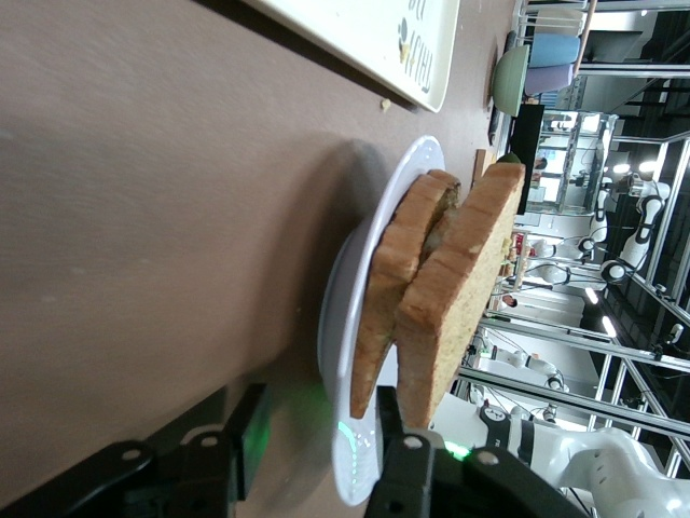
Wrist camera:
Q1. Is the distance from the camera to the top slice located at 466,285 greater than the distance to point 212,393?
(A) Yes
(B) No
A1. (A) Yes

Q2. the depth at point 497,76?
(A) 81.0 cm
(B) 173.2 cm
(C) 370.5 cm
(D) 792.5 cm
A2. (A) 81.0 cm

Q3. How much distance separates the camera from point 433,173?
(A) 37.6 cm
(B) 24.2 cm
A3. (B) 24.2 cm

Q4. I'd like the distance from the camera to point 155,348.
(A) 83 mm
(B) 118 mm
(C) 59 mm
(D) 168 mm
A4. (B) 118 mm

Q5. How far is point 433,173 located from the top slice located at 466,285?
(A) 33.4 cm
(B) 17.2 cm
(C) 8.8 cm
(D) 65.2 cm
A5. (C) 8.8 cm

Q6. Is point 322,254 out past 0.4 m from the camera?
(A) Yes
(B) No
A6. (B) No

